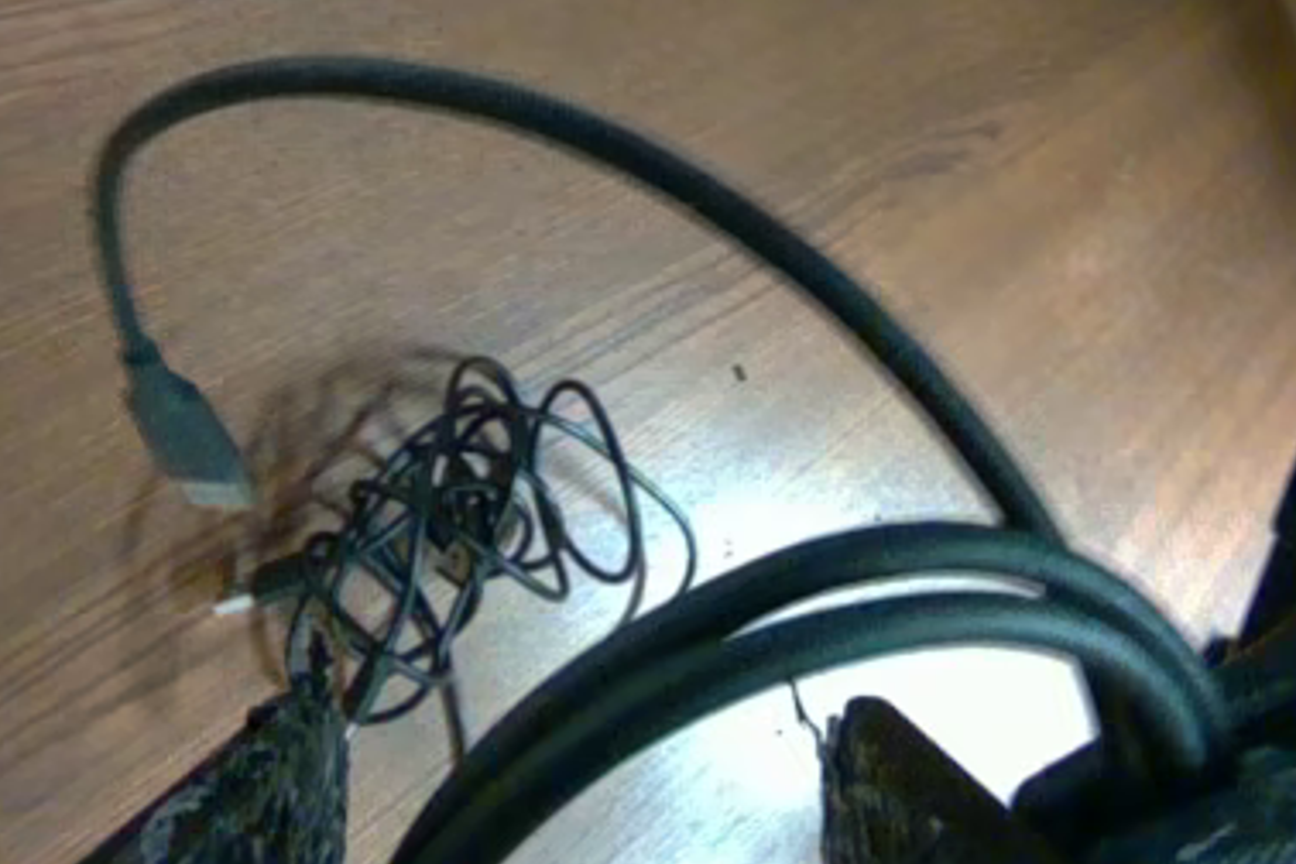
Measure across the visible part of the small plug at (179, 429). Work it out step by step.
Actual size ≈ 5.0 cm
Edges: (134, 361), (233, 510)
Size in pixels = √((233 − 134)² + (510 − 361)²) = 179 px
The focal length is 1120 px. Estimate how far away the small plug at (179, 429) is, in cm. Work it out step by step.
Depth = focal length × actual size ÷ size in pixels = 1120 × 5.0 ÷ 179 = 31.3 cm
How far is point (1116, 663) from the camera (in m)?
0.09
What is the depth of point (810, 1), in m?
0.49
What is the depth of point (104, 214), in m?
0.31
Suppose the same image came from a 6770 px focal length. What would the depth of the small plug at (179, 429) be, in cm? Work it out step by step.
Depth = focal length × actual size ÷ size in pixels = 6770 × 5.0 ÷ 179 = 189.1 cm
